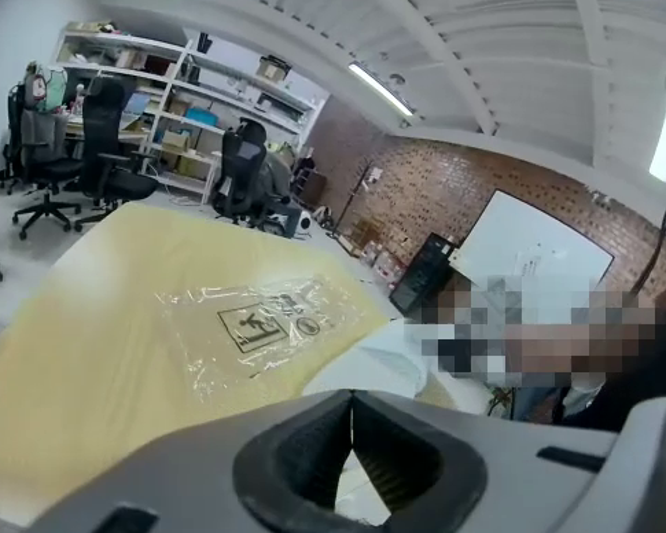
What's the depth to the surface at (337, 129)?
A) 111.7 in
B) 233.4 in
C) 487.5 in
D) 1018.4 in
B) 233.4 in

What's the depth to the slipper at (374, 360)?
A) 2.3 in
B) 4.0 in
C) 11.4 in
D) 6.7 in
C) 11.4 in

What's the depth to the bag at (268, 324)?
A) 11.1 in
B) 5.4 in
A) 11.1 in

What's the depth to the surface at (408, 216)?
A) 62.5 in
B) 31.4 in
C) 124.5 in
C) 124.5 in

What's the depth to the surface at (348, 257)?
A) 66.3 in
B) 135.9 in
B) 135.9 in

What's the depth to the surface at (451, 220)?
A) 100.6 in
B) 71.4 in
A) 100.6 in

